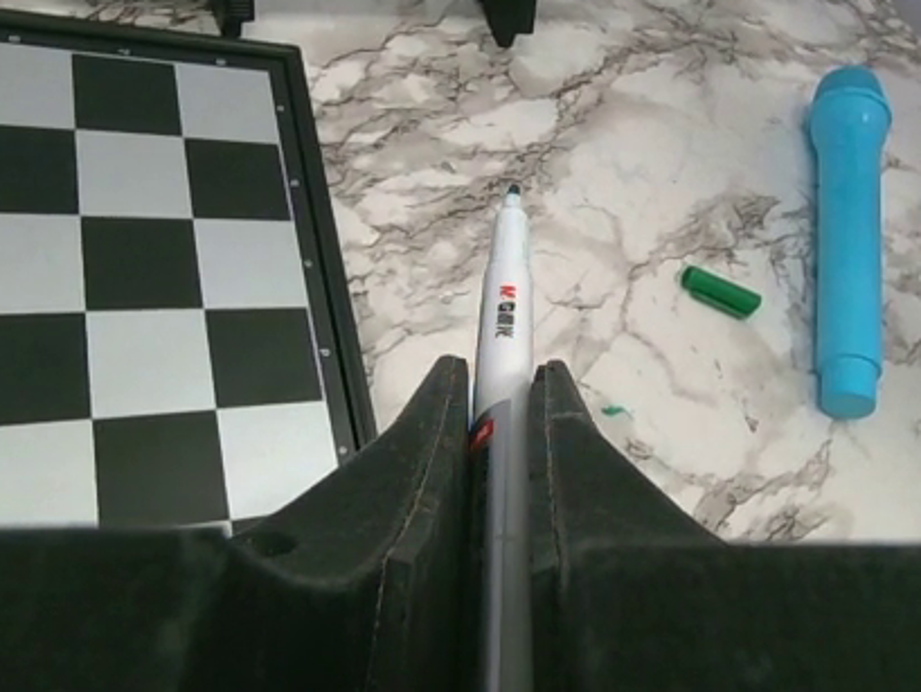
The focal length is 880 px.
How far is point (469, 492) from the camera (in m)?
0.092
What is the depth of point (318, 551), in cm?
7.4
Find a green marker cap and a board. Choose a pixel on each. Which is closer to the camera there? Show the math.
Green marker cap: pixel (705, 287), depth ≈ 43.4 cm
Board: pixel (84, 314), depth ≈ 27.2 cm
Comparison: 27.2 < 43.4
Closer to the camera: board
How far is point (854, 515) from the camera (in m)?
0.412
